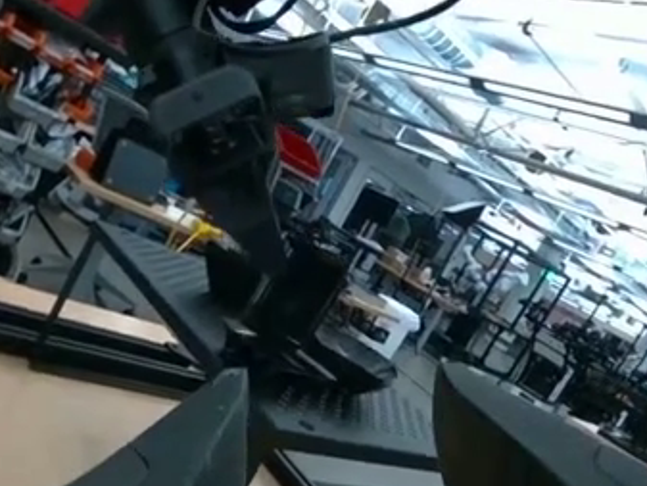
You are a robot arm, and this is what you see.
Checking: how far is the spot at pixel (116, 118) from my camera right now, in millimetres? 2315 mm
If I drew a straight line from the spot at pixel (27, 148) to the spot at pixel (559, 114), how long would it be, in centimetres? 394.3 cm
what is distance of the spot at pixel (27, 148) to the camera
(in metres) 1.931 m
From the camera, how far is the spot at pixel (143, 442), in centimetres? 7.2 cm
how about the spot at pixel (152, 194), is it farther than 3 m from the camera No
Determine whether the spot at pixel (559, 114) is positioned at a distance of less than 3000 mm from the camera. No
